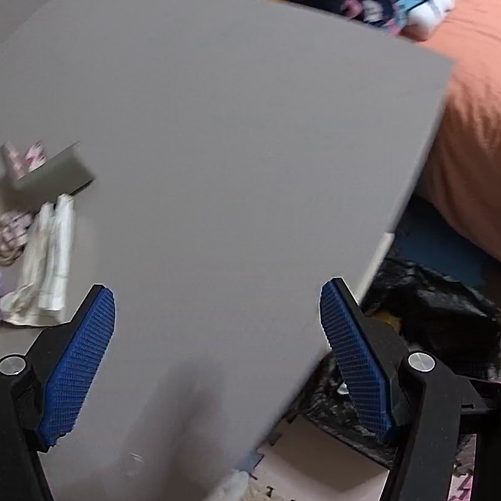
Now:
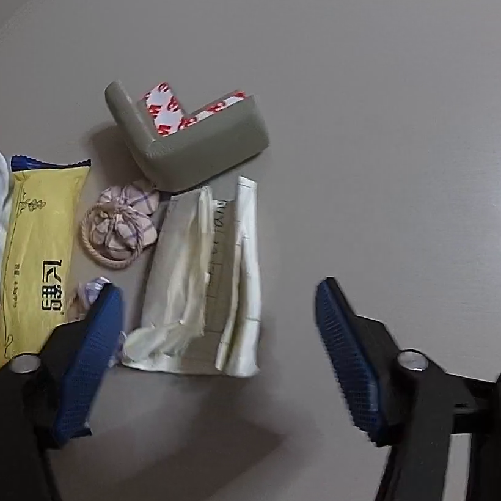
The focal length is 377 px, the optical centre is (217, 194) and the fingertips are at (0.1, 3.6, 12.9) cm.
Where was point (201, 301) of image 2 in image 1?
[40, 271]
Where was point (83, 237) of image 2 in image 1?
out of view
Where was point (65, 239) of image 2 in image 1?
out of view
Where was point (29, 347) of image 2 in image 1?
out of view
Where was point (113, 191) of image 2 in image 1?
[6, 214]
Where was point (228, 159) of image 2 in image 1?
[65, 186]
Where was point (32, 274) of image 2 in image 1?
out of view
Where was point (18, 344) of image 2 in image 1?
out of view
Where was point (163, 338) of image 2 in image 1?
[18, 295]
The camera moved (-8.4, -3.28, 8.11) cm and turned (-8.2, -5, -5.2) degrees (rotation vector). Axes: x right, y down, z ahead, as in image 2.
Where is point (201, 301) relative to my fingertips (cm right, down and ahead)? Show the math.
Same point in image 1: (40, 271)
Lens distortion: too large to triangulate
Depth by eye ≈ 13.5 cm
Right of the camera ≈ -0.6 cm
Down from the camera ≈ 4.0 cm
From the fingertips = (right, down, depth) - fingertips = (-0.6, 4.0, 13.5) - (0.1, 3.6, 12.9) = (-0.7, 0.4, 0.6) cm
Between the fingers? yes
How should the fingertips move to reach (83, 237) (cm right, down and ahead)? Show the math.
Same point in image 1: out of view, so can't triangulate
Depth by eye ≈ 17.6 cm
Right of the camera ≈ -6.6 cm
Down from the camera ≈ 2.1 cm
From the fingertips = (right, down, depth) - fingertips = (-6.6, 2.1, 17.6) - (0.1, 3.6, 12.9) = (-6.7, -1.5, 4.7) cm
Between the fingers? no
